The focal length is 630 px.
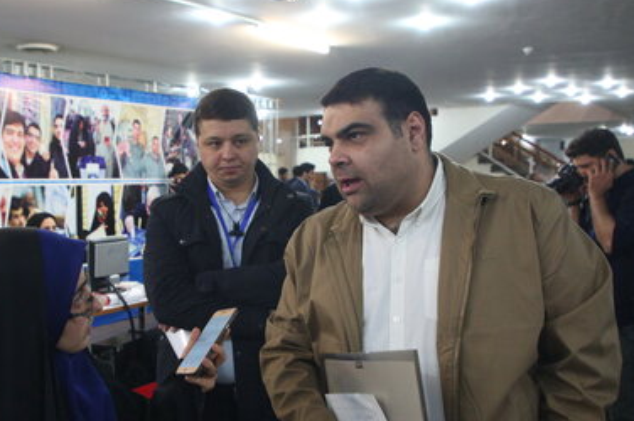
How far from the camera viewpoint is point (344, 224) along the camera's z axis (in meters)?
1.69

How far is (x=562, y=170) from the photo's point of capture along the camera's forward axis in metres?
3.83

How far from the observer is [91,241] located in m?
4.97

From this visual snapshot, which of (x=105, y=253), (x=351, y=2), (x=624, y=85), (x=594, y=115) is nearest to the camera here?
(x=105, y=253)

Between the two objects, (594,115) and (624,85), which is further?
(594,115)

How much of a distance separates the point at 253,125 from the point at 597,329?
1.27 metres

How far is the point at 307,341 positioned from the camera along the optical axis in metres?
1.67

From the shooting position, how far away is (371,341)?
156 centimetres

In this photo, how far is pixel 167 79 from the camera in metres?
12.5

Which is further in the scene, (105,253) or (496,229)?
(105,253)

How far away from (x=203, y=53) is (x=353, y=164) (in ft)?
28.6

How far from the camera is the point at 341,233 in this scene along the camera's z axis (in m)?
1.67

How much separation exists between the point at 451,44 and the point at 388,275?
840cm

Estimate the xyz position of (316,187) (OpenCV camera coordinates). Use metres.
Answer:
(-0.03, -0.34, 9.83)

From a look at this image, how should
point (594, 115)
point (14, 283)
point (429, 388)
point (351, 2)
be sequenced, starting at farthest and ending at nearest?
1. point (594, 115)
2. point (351, 2)
3. point (429, 388)
4. point (14, 283)

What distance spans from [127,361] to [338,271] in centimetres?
135

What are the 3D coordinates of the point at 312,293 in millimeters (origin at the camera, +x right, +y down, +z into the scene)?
(-13, 218, 1642)

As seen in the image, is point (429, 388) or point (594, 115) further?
point (594, 115)

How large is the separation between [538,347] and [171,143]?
8.86 metres

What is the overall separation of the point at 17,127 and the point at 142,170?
6.86 feet

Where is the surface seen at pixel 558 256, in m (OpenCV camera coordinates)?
(0.53, 0.11, 1.46)

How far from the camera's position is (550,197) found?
4.99 feet

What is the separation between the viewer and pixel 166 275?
2.12 meters
